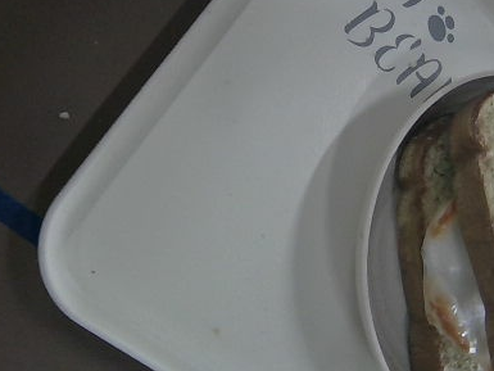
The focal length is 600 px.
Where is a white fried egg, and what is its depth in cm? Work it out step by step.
Location: (448, 266)
Opposite edges: (425, 298), (476, 283)
Span in pixels = √((476 − 425)² + (298 − 283)²) = 53 px
Real span ≈ 2.5 cm
Depth = focal length × real span ÷ span in pixels = 600 × 2.5 ÷ 53 = 28.3 cm
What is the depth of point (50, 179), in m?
0.24
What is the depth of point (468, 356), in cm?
29.2
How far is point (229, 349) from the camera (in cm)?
26.6
